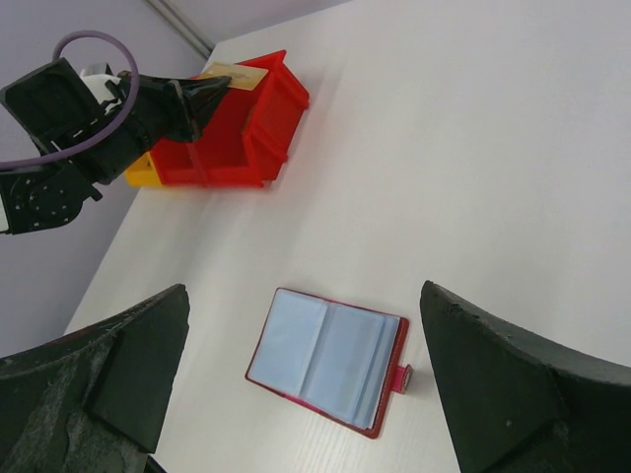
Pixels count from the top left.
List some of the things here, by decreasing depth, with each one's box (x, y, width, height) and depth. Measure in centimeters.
1. red plastic bin: [151, 50, 158, 137], 47.3 cm
2. open notebook: [245, 289, 164, 149], 35.6 cm

